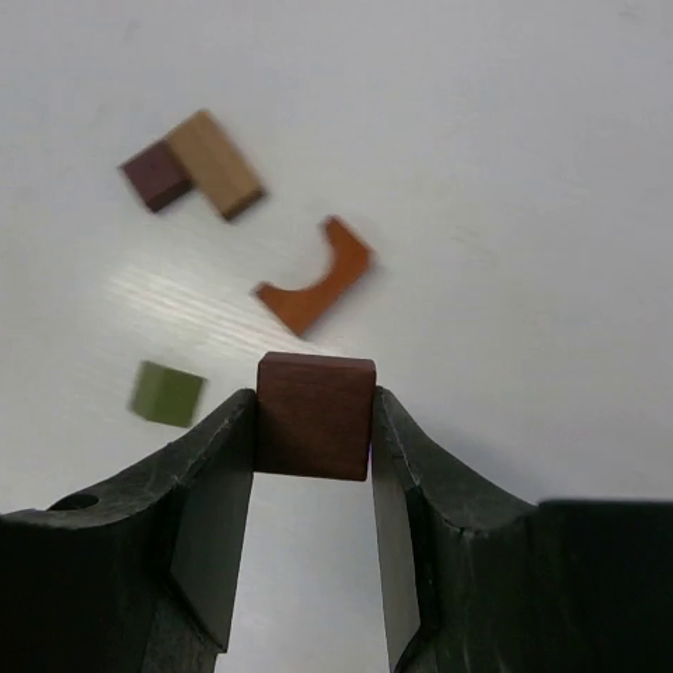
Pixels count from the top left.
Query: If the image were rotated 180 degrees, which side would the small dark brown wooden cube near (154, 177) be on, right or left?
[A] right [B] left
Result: [A] right
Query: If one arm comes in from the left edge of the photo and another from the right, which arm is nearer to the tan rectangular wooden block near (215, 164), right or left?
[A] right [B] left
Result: [B] left
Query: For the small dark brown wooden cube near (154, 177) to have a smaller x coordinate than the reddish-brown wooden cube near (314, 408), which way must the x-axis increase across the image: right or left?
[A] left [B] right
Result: [B] right
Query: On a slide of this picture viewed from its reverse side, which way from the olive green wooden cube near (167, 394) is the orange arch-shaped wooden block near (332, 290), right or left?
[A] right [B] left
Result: [B] left
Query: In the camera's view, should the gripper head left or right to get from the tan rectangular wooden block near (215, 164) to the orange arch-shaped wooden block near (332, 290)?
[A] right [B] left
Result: [A] right
